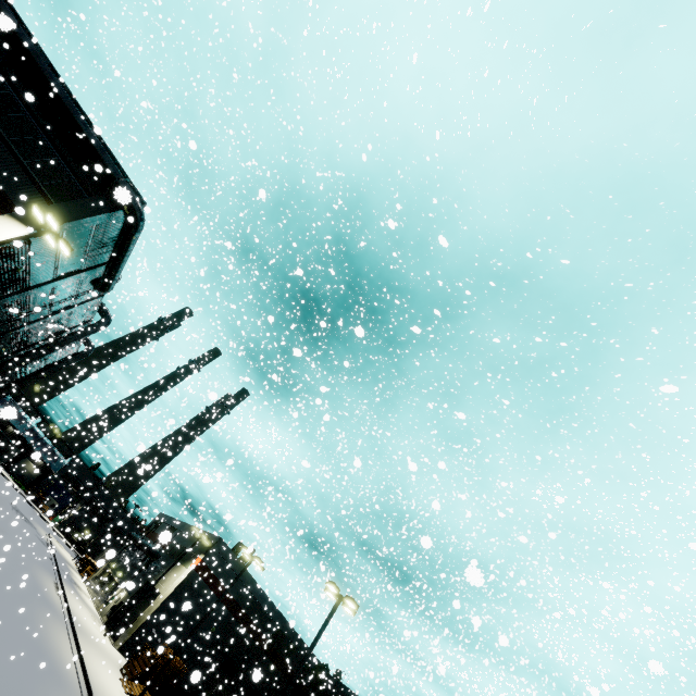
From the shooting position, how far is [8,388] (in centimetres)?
3962

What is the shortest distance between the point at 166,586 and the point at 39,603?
46.6ft

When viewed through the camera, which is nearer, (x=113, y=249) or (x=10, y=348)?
(x=113, y=249)

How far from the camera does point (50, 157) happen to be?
1773cm

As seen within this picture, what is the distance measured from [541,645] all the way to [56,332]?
1763 inches

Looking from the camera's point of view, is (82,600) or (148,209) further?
(82,600)

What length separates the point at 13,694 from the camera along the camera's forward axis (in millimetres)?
11484

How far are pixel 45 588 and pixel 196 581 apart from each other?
1187cm

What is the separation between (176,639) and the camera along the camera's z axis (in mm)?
32031

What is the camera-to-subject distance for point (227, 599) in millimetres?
35594

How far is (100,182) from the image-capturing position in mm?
18906

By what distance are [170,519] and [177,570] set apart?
14.7m

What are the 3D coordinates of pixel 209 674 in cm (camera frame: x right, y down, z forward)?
(-1319, 3108, 3309)

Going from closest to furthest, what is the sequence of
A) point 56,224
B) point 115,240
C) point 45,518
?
point 56,224
point 115,240
point 45,518

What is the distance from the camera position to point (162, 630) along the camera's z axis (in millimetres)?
31516

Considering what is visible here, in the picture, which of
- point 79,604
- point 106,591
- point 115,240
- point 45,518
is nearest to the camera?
point 115,240

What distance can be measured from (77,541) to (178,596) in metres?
53.3

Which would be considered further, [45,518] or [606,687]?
[45,518]

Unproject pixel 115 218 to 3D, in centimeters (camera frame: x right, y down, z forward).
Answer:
(-1308, -732, 1961)

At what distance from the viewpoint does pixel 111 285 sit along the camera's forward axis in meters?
25.9

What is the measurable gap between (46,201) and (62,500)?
84196mm

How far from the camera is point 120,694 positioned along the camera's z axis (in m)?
20.3

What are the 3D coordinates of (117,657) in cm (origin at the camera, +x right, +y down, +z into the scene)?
(-1805, 2428, 2731)
